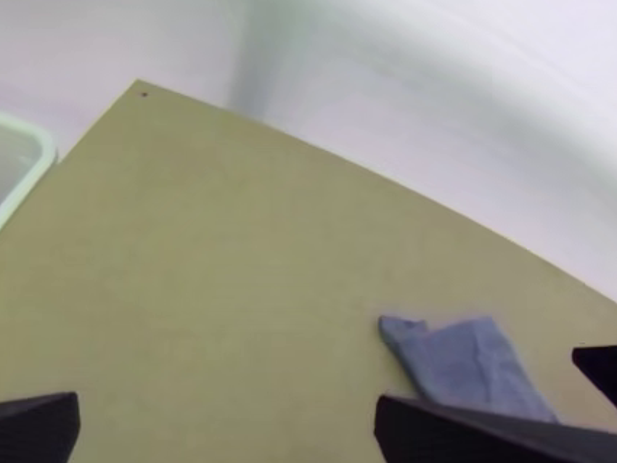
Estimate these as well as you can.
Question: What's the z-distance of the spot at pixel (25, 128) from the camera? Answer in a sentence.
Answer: It's 49.2 cm away.

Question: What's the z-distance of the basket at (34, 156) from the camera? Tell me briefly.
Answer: Roughly 50.0 cm.

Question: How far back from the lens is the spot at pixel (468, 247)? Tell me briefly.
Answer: 58.9 cm.

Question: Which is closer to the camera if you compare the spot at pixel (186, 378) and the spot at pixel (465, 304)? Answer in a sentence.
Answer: The spot at pixel (186, 378) is the nearer one.

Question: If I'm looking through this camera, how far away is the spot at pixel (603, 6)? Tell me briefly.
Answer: About 46.3 cm from the camera.

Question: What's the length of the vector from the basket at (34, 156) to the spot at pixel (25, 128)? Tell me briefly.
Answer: About 3.4 cm, straight-line.

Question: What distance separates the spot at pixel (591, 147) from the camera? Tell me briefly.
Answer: About 59.3 cm.

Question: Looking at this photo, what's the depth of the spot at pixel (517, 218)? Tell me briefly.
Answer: About 70.0 cm.

